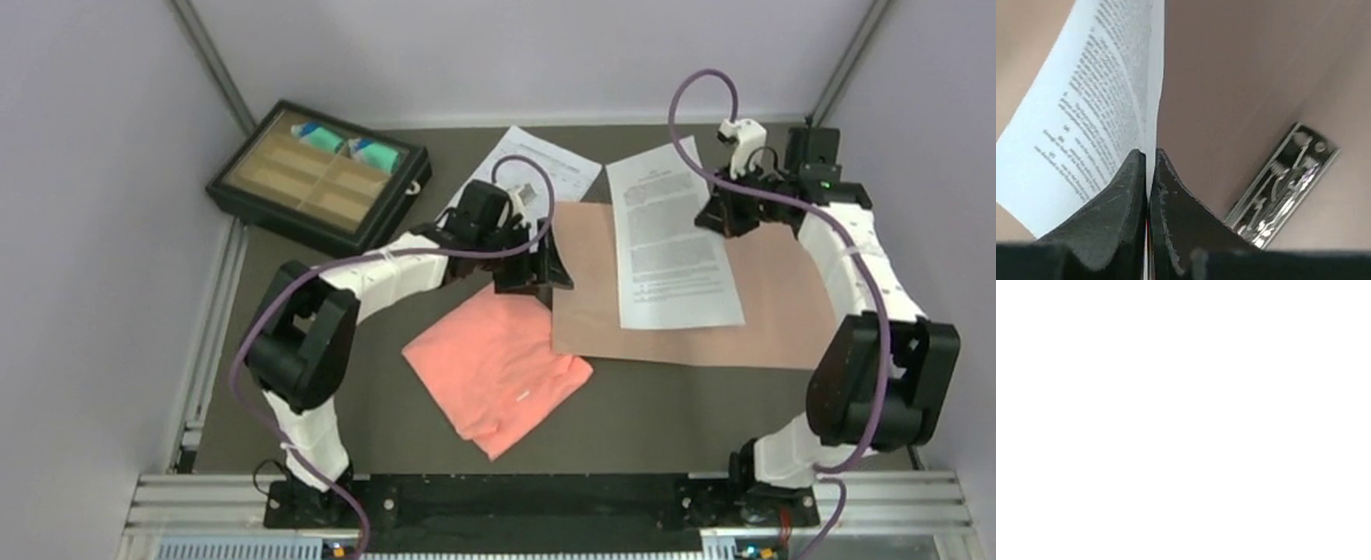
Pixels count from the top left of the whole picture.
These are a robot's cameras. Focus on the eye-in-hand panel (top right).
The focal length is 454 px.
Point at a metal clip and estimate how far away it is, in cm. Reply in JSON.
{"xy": [1280, 189], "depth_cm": 28.3}
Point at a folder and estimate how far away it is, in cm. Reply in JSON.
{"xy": [1343, 74], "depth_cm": 27.7}
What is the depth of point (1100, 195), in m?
0.104
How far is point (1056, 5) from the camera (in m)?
0.308
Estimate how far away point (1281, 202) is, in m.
0.283
